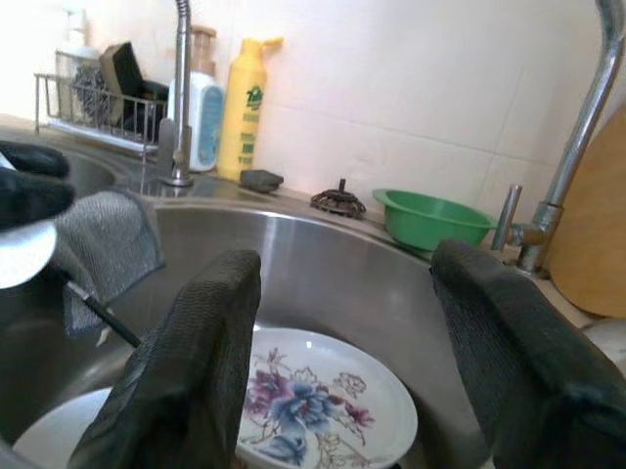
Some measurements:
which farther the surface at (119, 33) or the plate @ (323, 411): the surface at (119, 33)
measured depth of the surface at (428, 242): 443 millimetres
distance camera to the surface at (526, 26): 470 millimetres
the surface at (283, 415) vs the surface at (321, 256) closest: the surface at (283, 415)
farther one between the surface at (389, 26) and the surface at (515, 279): the surface at (389, 26)
